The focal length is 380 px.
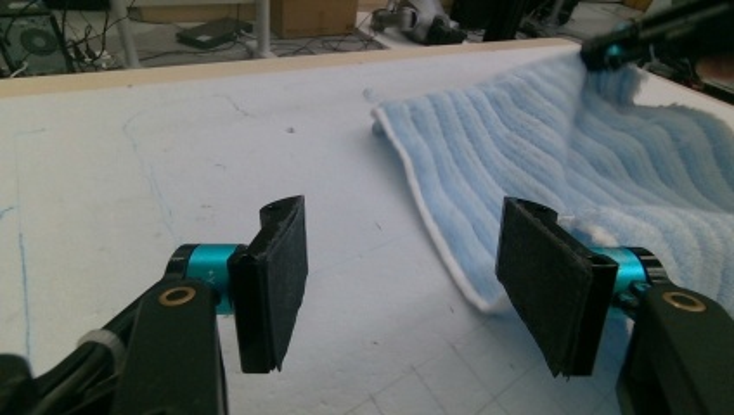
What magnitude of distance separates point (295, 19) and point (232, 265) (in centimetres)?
237.4

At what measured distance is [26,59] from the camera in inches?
45.91

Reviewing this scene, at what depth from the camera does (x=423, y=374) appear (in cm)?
14.0

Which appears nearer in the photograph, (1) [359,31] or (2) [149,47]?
(2) [149,47]

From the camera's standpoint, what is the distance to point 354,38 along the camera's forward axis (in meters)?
2.306

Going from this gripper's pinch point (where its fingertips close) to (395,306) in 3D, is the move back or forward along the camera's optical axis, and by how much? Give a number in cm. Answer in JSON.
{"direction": "forward", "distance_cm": 4.7}

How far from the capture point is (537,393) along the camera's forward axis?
0.463 ft

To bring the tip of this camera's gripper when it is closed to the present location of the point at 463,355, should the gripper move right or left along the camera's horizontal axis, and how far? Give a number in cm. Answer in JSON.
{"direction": "right", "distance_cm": 2.8}

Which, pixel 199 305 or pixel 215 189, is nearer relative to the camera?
pixel 199 305

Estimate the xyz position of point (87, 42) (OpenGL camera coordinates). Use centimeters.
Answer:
(-117.5, 69.5, -156.5)

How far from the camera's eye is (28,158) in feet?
0.640

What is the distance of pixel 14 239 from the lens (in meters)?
0.157

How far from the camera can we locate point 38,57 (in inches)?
46.39

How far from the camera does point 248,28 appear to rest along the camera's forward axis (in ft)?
6.863

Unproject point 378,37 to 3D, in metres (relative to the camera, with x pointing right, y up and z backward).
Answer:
(0.069, 1.073, -2.357)

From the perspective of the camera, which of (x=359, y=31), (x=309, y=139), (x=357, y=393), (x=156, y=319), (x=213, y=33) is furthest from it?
(x=359, y=31)

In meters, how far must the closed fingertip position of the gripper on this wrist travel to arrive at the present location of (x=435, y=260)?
0.078

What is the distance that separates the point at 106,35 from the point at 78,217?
194.9 centimetres

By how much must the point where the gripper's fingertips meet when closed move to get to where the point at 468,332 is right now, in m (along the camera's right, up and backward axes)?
(0.033, -0.045, -0.043)

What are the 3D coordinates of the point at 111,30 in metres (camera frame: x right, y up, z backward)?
(-1.154, 0.802, -1.682)

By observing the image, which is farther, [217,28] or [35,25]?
[217,28]

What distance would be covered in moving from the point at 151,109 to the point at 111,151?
50mm

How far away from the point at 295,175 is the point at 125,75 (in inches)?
6.74

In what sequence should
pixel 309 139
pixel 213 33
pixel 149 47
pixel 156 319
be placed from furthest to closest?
1. pixel 213 33
2. pixel 149 47
3. pixel 309 139
4. pixel 156 319

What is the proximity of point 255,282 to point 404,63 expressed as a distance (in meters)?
0.360

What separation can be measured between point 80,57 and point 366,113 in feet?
5.577

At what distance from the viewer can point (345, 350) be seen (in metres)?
0.143
